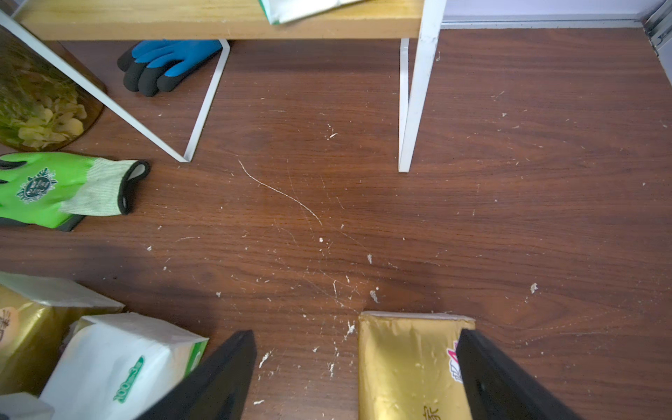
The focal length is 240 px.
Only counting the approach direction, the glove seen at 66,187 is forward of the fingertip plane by 21.2 centimeters.
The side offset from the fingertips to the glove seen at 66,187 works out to 35.6 centimeters left.
